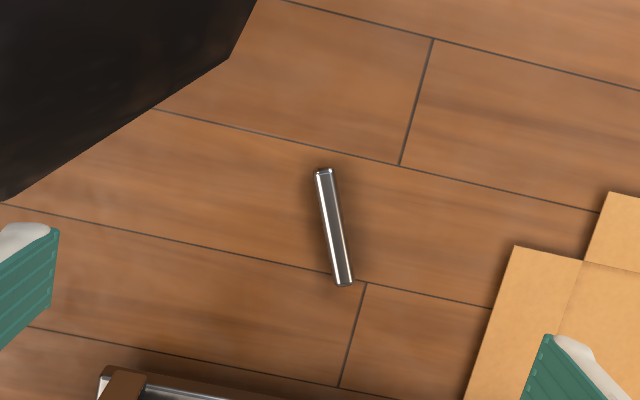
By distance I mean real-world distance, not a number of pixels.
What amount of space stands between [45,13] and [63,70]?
0.102ft

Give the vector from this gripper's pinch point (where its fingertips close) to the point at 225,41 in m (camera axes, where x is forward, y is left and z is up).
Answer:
(0.040, 0.029, 0.094)

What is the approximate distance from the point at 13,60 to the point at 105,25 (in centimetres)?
2.3

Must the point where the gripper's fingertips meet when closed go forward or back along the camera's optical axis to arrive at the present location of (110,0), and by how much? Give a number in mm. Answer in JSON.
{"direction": "back", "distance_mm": 31}

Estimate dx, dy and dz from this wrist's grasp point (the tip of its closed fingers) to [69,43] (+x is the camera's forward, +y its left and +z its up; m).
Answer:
(-0.028, 0.057, 0.074)

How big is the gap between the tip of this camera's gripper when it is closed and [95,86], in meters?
0.095

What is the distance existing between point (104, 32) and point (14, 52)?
2.3cm

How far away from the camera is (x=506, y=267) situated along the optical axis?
46.2 centimetres

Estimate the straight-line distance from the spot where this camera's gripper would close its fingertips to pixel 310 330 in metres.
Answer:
0.318

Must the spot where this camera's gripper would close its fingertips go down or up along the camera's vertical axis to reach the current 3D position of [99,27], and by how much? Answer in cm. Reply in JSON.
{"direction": "up", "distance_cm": 7.8}

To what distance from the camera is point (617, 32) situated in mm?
429

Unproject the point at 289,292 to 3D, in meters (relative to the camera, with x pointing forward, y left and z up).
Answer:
(0.469, 0.025, -0.077)

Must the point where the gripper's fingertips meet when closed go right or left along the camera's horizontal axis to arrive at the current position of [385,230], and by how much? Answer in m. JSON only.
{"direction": "right", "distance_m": 0.059}

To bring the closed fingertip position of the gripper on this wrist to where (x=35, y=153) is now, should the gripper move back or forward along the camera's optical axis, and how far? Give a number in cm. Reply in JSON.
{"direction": "forward", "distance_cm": 2.9}

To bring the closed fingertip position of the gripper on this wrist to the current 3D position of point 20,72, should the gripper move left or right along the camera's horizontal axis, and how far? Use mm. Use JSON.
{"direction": "left", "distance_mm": 69}

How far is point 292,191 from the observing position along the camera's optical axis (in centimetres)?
44.9

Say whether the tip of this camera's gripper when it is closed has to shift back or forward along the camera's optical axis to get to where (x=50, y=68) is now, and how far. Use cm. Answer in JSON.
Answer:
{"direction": "back", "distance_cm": 2.1}

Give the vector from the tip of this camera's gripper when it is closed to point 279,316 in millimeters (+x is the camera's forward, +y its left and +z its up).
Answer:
(305, 28, -62)

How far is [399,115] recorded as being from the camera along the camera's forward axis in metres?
0.438

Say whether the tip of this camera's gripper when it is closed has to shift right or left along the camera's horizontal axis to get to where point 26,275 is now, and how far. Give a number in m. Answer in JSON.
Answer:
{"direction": "left", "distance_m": 0.069}
